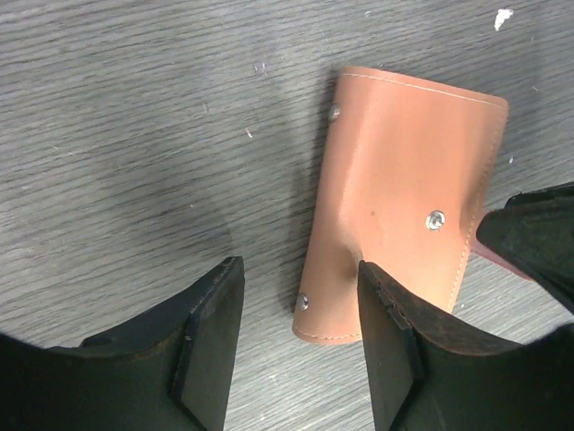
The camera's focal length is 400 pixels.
Report the depth value at pixel (426, 172). Answer: 15.2 centimeters.
Estimate the distance between the camera and pixel (349, 386). Answer: 19.8 centimeters.
Distance from pixel (426, 172) to pixel (163, 60)? Answer: 10.1 centimeters.
What distance is pixel (109, 18) from the camera at? Answer: 12.1 centimeters.
Report the depth value at pixel (538, 54). Answer: 17.2 centimeters.
From the camera's point of view, which is nearer: pixel (163, 60) or pixel (445, 345)? Answer: Pixel (445, 345).
what depth is pixel (162, 173) at Answer: 13.9 centimeters.
What's the spatial distance between pixel (445, 345) and pixel (109, 18)? Answer: 12.6 centimeters.
